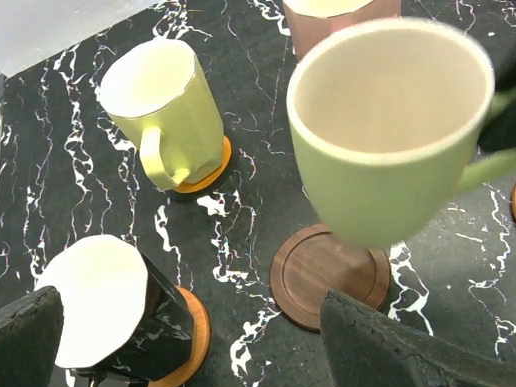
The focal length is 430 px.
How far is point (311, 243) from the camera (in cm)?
34.5
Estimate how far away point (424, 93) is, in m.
0.21
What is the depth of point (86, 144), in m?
0.51
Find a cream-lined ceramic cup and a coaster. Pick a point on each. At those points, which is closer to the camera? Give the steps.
Cream-lined ceramic cup: at (391, 99), depth ≈ 21.8 cm
Coaster: at (318, 265), depth ≈ 33.5 cm
Compare the depths: 21.8 < 33.5
Closer: cream-lined ceramic cup
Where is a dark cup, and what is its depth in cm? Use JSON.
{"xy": [156, 350], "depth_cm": 27.5}
